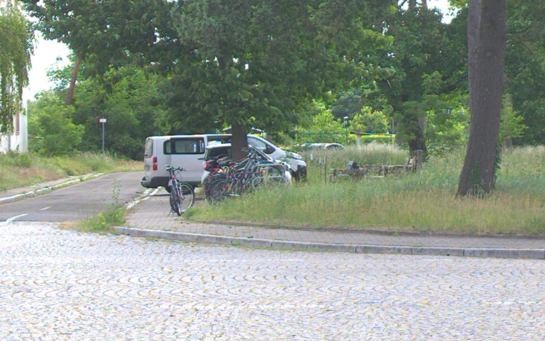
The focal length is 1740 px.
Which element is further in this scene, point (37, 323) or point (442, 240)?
point (442, 240)

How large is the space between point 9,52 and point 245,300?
3947 centimetres

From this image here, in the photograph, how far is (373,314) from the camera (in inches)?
610

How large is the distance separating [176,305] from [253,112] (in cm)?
2953

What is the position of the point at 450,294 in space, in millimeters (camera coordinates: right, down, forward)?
(1744, 1205, 16986)

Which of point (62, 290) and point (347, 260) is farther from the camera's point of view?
point (347, 260)

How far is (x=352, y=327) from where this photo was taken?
14401 millimetres

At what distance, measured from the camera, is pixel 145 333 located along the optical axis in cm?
1385

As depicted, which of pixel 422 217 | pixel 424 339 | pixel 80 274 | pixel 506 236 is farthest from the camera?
pixel 422 217

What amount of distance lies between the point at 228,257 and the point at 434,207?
27.3 ft

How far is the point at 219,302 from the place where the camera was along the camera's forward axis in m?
16.5

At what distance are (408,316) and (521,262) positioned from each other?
7.06 meters

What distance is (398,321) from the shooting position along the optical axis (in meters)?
14.7

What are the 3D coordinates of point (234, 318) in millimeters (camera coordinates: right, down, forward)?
(-325, 1279, 15088)

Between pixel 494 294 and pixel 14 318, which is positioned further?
pixel 494 294

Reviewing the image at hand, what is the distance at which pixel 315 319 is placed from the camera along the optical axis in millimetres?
15032

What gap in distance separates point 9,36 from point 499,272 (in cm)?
3797

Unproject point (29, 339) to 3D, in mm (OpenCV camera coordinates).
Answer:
(-1874, 1296, 13435)

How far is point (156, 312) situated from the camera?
1563 centimetres

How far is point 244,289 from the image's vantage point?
17768 mm

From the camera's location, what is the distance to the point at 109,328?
1424 cm

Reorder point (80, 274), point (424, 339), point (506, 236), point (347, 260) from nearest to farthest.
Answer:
point (424, 339) < point (80, 274) < point (347, 260) < point (506, 236)

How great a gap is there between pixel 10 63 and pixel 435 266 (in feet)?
118
